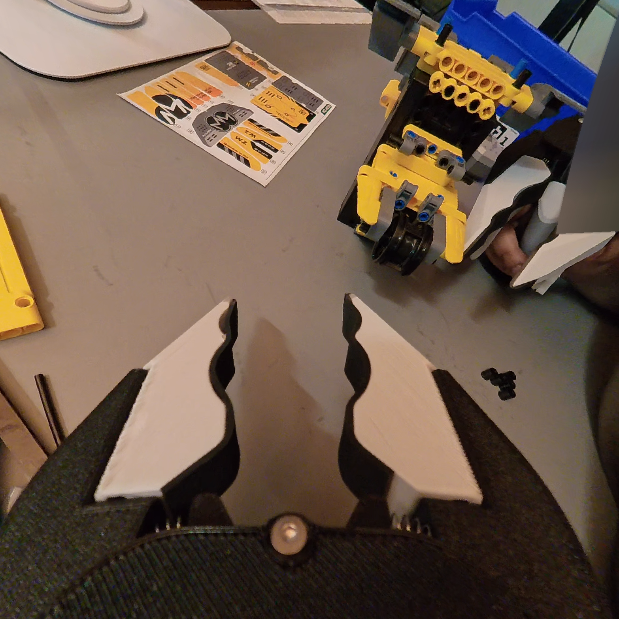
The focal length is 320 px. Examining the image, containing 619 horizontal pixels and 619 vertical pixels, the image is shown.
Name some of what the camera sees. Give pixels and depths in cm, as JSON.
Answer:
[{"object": "yellow toy vehicle", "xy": [428, 167], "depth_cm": 20.1}, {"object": "grey desk", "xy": [120, 220], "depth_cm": 19.1}, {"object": "sticker sheet", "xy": [227, 118], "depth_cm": 28.9}]

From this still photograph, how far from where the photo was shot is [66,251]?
168 millimetres

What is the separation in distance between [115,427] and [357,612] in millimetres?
62

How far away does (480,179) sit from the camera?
1.372 feet

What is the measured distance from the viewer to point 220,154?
0.853 ft

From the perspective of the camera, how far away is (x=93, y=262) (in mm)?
171

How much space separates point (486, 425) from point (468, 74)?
0.656 feet

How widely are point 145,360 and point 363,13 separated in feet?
2.382

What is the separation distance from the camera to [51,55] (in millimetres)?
237

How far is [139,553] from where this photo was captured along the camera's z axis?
45 millimetres

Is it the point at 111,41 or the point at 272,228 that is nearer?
the point at 272,228

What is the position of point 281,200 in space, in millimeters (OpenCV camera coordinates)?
(-23, -86, 260)

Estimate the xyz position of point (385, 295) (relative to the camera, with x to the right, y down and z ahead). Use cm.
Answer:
(5.7, -0.9, 24.8)

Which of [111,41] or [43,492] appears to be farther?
[111,41]

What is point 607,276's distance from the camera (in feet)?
1.061

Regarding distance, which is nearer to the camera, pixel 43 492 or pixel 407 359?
pixel 43 492

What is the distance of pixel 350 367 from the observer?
10.9 centimetres

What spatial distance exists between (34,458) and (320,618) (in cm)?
12.9
